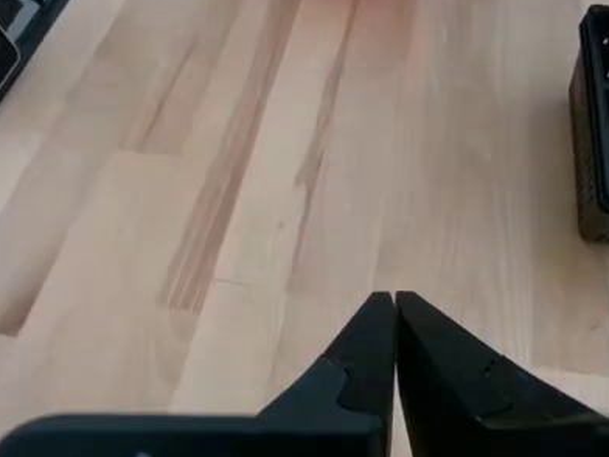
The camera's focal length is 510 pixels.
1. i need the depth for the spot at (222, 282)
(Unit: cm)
It's roughly 29.3 cm from the lens.
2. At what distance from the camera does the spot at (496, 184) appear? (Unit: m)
Close to 0.320 m.
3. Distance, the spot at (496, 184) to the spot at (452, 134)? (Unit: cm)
That's roughly 4.7 cm.
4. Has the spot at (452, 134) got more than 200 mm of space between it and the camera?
yep
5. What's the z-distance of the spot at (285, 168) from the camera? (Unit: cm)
It's about 33.0 cm away.
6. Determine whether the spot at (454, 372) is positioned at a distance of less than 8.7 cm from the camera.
yep
